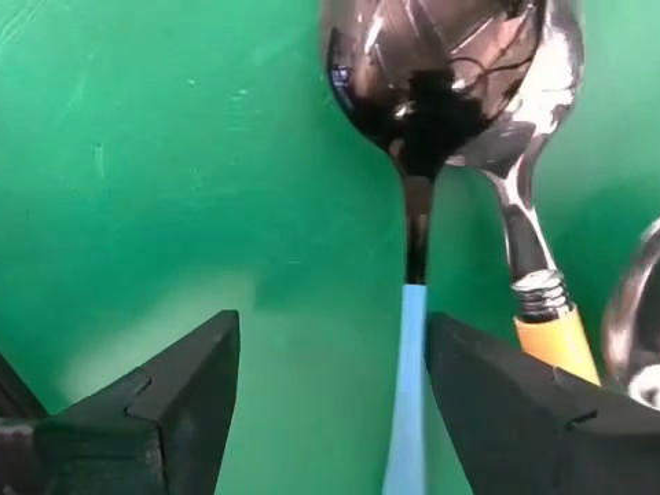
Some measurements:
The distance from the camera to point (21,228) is 111 millimetres.
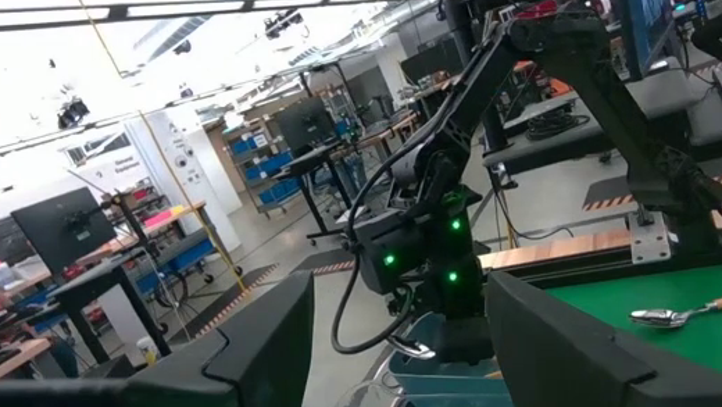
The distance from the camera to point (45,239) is 2663 millimetres.
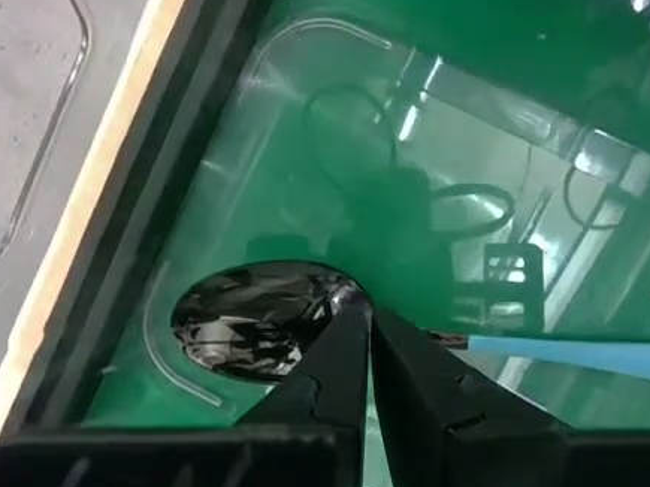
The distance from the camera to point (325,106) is 156 millimetres.
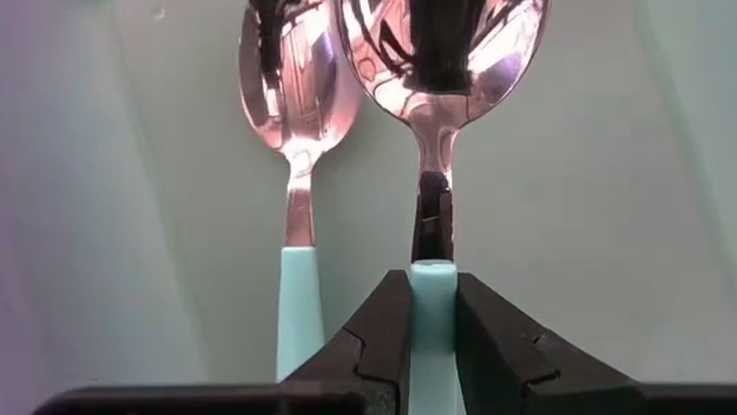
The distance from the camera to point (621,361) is 136 millimetres.
